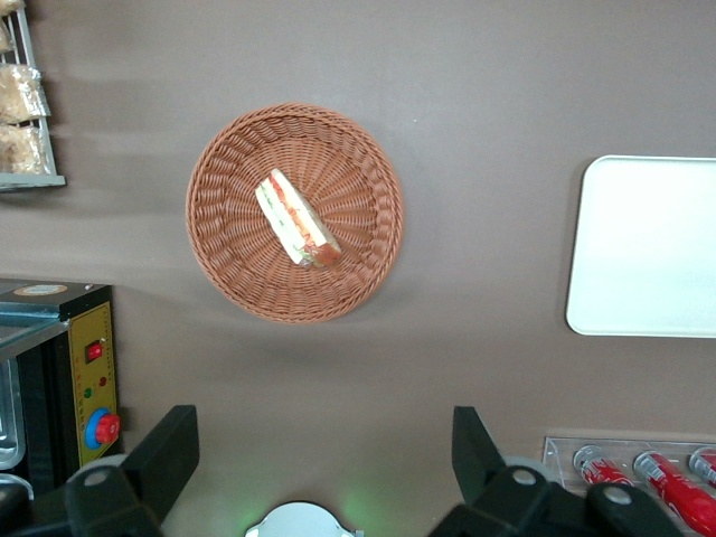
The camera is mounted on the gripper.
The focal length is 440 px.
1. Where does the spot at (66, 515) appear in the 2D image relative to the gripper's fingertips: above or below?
Below.
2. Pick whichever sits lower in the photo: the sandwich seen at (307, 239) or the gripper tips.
The gripper tips.
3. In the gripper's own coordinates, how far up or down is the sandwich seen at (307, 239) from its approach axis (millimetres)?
Up by 33 millimetres.
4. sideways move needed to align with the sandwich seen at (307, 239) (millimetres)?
Left by 50 millimetres.
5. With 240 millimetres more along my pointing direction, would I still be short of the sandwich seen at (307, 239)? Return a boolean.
True
